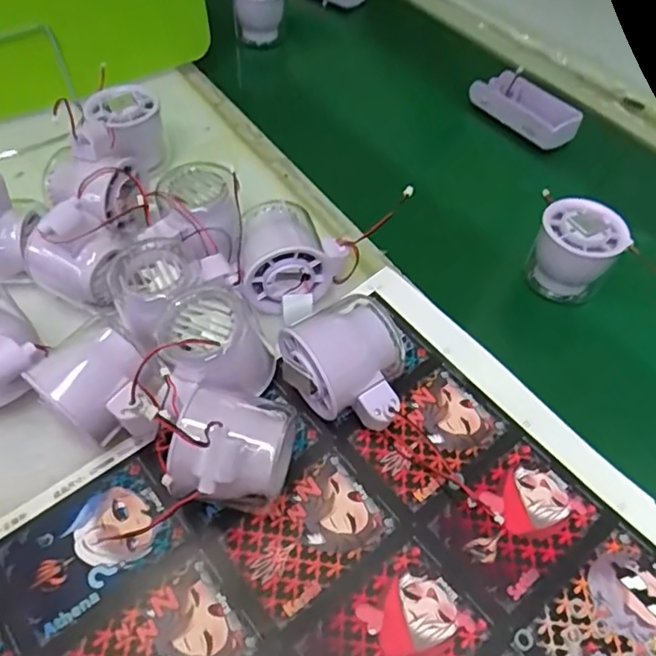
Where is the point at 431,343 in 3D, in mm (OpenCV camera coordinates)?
(69, 10, 389)

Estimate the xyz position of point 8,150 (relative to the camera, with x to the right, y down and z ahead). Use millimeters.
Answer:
(-296, -165, 539)

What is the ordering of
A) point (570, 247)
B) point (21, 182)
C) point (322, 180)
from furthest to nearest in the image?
point (322, 180) > point (21, 182) > point (570, 247)

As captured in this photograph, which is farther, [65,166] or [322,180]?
[322,180]

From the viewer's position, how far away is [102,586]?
11.67 inches

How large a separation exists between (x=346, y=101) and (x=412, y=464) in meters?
0.624

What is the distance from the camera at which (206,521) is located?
31.7 centimetres

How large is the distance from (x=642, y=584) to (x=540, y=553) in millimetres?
51

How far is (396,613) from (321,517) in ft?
0.201

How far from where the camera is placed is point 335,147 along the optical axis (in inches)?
33.88

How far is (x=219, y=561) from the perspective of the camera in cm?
30.5

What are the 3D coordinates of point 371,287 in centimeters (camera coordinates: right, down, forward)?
(3.1, -2.9, 41.4)

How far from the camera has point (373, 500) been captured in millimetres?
327

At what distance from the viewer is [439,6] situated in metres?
0.743

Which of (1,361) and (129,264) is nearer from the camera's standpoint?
(1,361)

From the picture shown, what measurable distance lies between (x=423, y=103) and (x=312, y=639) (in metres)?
0.743

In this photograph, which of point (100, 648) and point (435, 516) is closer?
point (100, 648)

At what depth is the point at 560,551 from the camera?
310mm

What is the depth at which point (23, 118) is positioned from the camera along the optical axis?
21.96 inches

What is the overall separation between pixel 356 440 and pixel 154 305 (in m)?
0.145

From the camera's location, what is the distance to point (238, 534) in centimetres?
31.4

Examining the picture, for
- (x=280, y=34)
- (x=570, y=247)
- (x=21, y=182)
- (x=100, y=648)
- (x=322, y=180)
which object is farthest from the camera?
(x=322, y=180)

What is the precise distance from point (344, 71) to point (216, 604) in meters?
0.703
